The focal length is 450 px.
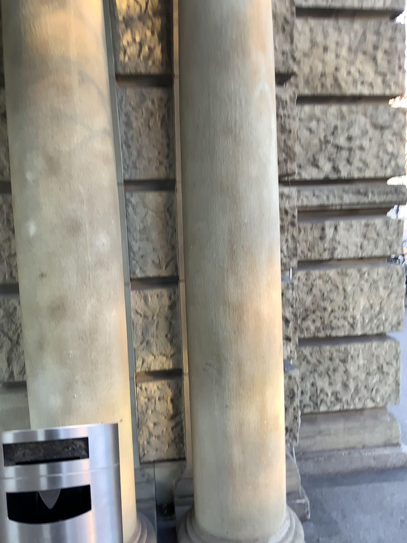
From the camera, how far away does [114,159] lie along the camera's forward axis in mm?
1806

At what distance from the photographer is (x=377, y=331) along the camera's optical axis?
2996mm

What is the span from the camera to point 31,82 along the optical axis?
160 centimetres

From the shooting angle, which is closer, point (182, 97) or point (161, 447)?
point (182, 97)

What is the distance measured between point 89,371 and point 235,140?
1.05 metres

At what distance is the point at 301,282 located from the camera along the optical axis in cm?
289

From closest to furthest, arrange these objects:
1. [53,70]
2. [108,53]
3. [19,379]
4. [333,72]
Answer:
1. [53,70]
2. [108,53]
3. [19,379]
4. [333,72]

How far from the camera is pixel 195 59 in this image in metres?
1.71

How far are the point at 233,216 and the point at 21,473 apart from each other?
109cm

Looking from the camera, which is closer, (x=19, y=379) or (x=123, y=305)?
(x=123, y=305)

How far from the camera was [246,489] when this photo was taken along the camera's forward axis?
1839 millimetres

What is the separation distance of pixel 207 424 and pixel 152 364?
65cm

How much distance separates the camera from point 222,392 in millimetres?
1812

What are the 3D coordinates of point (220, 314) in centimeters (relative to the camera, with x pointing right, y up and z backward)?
(7, -19, -177)

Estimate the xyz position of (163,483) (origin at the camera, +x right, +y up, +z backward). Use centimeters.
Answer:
(-21, -118, -243)

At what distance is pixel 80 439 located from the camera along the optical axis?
1291 mm

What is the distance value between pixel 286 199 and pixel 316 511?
73.5 inches

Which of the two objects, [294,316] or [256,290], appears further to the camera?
[294,316]

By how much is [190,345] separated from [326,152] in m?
1.64

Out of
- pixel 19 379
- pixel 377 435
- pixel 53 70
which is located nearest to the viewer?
pixel 53 70

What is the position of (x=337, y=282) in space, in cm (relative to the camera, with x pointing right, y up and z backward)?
(87, -11, -292)

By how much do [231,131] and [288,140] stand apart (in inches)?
48.7

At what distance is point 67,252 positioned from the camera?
1670mm
